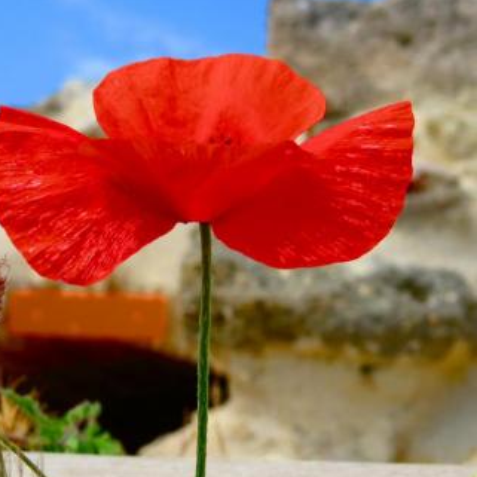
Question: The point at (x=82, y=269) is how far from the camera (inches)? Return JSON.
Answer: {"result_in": 13.3}

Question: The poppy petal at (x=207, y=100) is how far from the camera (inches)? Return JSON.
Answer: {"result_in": 13.3}

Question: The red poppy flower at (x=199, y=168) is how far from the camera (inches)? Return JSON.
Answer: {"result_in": 13.1}

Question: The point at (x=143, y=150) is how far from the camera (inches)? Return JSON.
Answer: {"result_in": 13.2}

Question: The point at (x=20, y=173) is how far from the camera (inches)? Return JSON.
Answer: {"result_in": 13.4}

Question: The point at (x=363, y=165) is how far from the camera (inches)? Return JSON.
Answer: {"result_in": 13.5}

